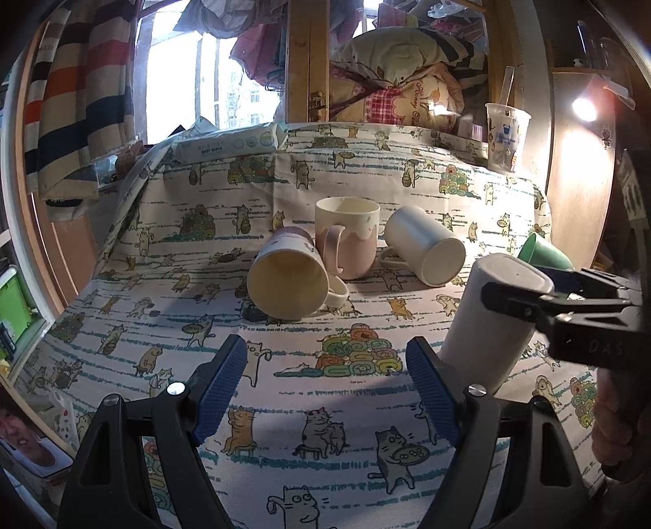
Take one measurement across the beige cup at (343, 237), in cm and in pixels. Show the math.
Actual size ≈ 7.5 cm
Endpoints: (316, 236), (376, 240)
Apparent size = √((376 − 316)² + (240 − 236)²) = 60 px
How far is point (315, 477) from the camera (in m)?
0.12
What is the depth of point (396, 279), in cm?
32.8
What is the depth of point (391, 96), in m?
0.49
